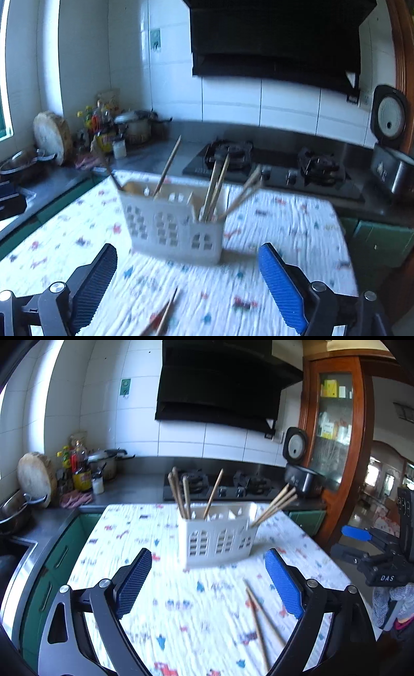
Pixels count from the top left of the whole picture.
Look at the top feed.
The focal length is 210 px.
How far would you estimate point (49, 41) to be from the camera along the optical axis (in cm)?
74.7

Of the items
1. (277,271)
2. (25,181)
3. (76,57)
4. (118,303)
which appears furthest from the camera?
(76,57)

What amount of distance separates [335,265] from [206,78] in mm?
1067

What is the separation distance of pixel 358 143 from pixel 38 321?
4.416ft

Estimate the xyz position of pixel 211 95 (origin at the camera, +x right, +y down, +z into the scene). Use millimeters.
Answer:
(32, -415, 1124)

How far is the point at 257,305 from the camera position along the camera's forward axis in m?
0.280

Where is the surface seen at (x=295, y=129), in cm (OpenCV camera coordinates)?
(49.6, -22.2, 106.1)

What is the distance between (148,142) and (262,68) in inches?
30.46

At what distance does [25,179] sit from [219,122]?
1083 mm

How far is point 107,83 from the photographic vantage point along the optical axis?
3.988 feet

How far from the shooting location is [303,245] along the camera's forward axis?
413mm

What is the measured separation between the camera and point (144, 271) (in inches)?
13.40

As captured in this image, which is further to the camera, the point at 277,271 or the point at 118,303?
the point at 118,303

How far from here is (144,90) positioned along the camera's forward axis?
1.211 m

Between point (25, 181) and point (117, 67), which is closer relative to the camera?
point (25, 181)

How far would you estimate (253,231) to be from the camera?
1.518 ft

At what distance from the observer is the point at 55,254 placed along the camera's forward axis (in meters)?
0.347
